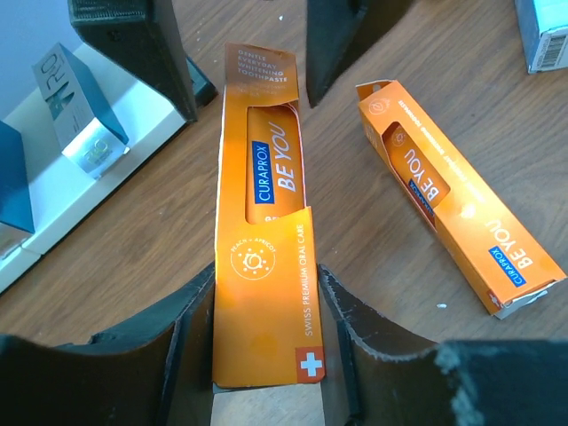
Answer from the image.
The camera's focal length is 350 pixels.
Q: Is the point at (386, 303) more remote from the camera than the point at (174, 317)? Reply YES or NO.
A: YES
Q: What's the distance from my viewpoint to the point at (453, 305)?
A: about 8.3 inches
Q: Would you say the point at (240, 242) is behind the point at (345, 83), depth-wise, from the camera's view? Reply YES or NO.
A: NO
Q: From this vantage point, how far off is the point at (428, 133)?
A: about 8.5 inches
Q: What is the distance between the camera and the point at (194, 264)?
A: about 11.7 inches
